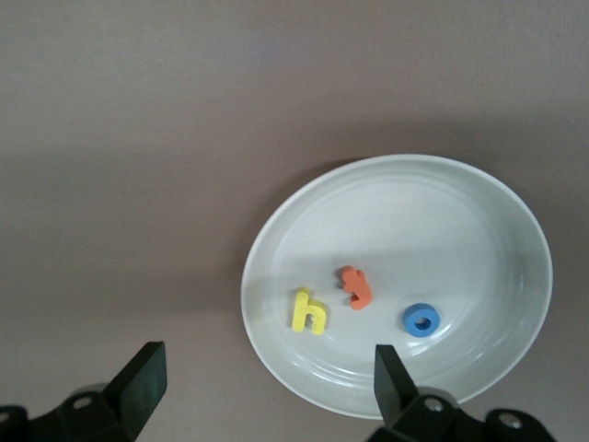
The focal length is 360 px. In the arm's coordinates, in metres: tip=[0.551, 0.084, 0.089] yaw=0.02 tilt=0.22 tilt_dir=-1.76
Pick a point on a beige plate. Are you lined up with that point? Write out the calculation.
Beige plate: at (515, 221)
Going straight down, the gripper lands at: (285, 270)
Gap right in the image ≈ 0.142 m
Gap up in the image ≈ 0.039 m
Image right, in the arm's axes = (cos(yaw), sin(yaw)) = (cos(0.02), sin(0.02)) = (1.000, 0.020)
Image up, in the arm's axes = (-sin(yaw), cos(yaw)) = (-0.020, 1.000)
Move = gap right × image right + gap up × image up = 0.142 × (1.000, 0.020) + 0.039 × (-0.020, 1.000) = (0.141, 0.042) m
Target = tip + move = (0.551, 0.084) + (0.141, 0.042) = (0.692, 0.126) m
Distance to move = √(0.141² + 0.042²) = 0.147 m
Lined up (within 0.02 m)? 0.147 ≥ 0.02, so no
